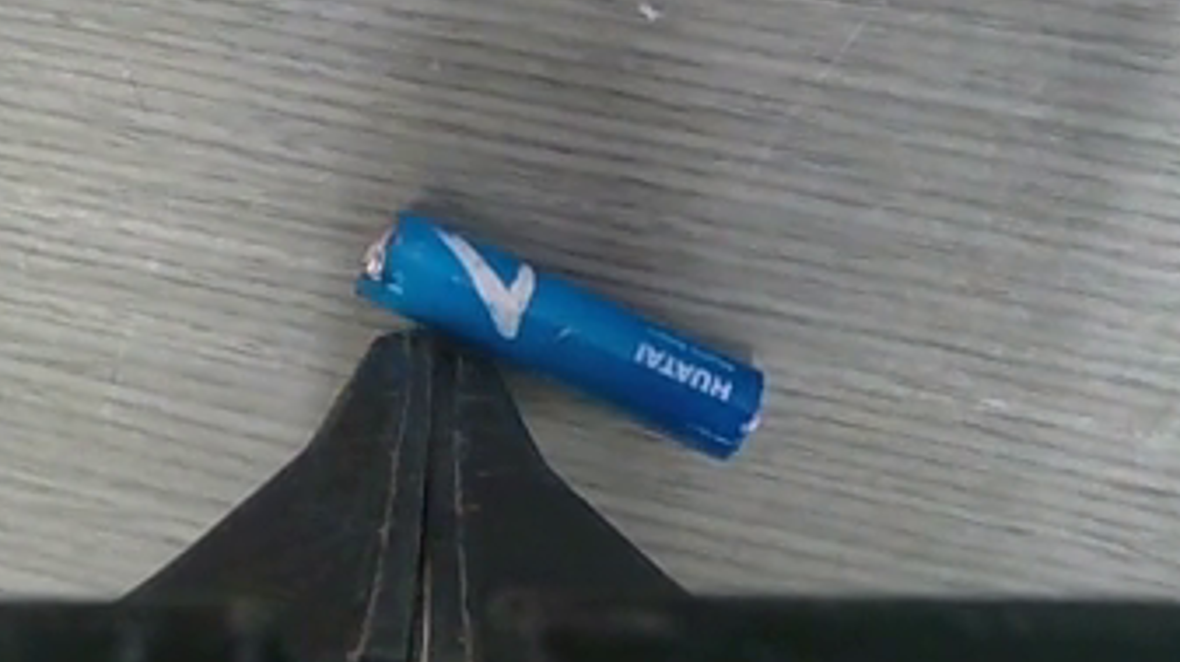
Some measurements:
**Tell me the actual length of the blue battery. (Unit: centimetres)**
About 4.3 centimeters

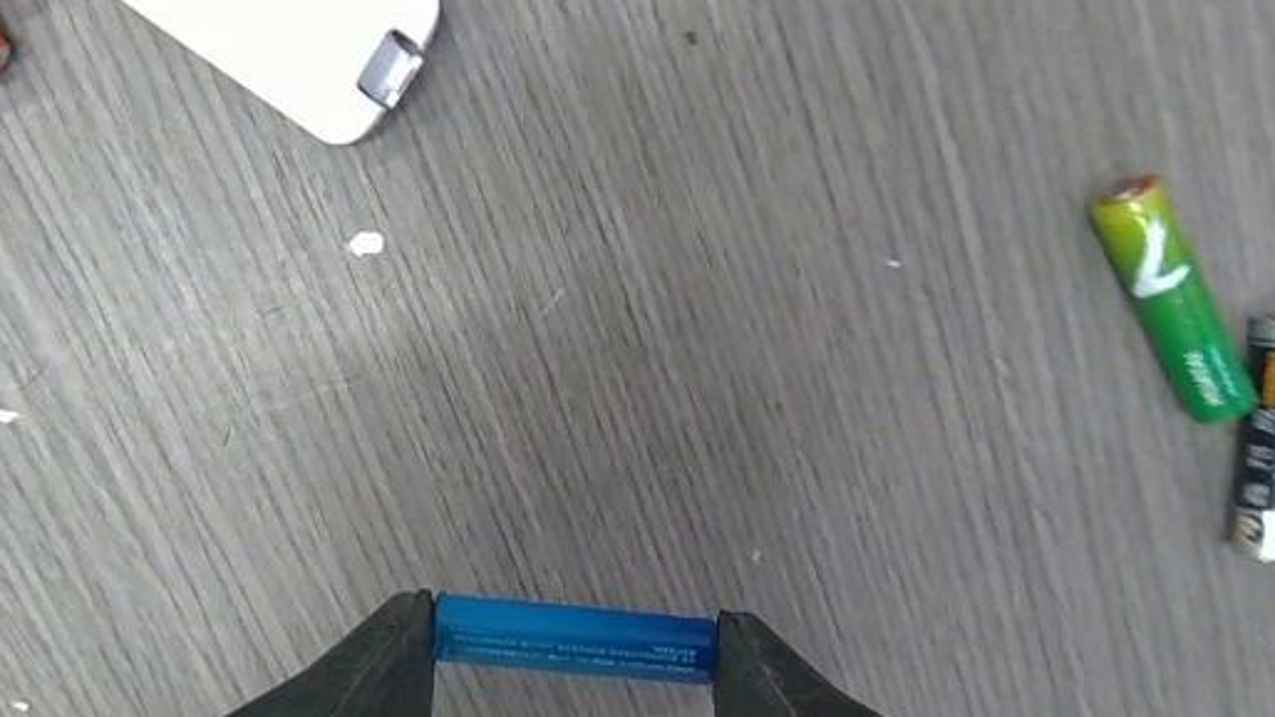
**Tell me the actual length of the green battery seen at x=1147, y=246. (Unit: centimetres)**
About 4.3 centimeters

